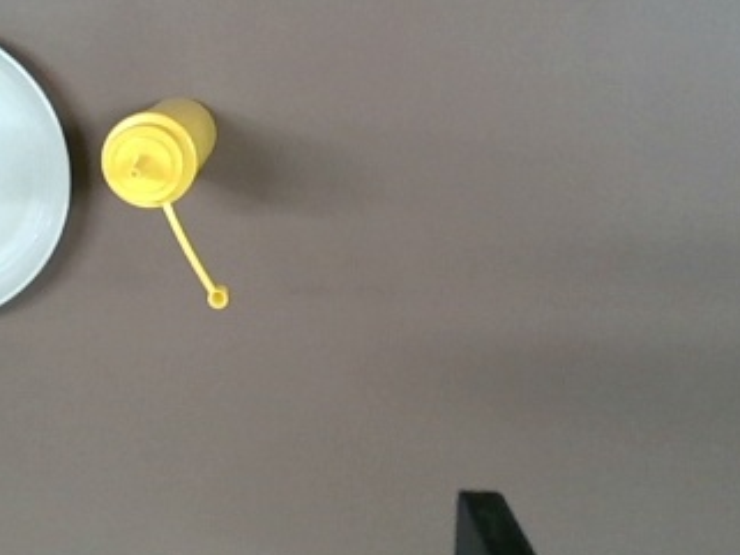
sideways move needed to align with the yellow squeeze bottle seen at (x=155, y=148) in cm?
Around 3.8 centimeters left.
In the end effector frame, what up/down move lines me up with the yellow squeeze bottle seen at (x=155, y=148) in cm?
About 4.6 centimeters up.
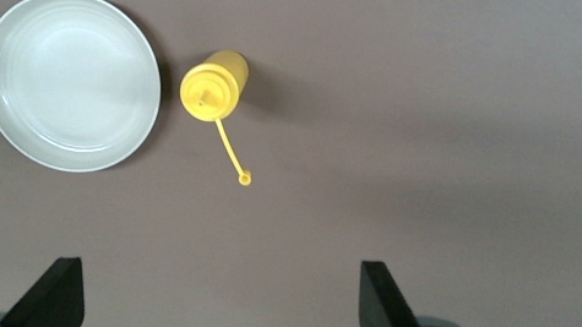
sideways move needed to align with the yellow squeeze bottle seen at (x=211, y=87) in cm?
Around 2.3 centimeters left.
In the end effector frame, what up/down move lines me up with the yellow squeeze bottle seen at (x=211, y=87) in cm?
About 4.4 centimeters up.
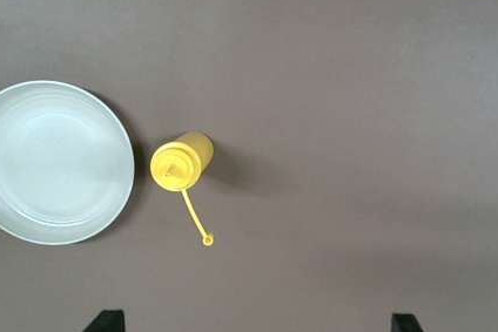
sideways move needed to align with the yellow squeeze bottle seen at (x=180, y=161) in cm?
Around 9.0 centimeters left.
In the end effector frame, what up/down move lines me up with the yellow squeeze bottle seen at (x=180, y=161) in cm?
About 2.7 centimeters up.
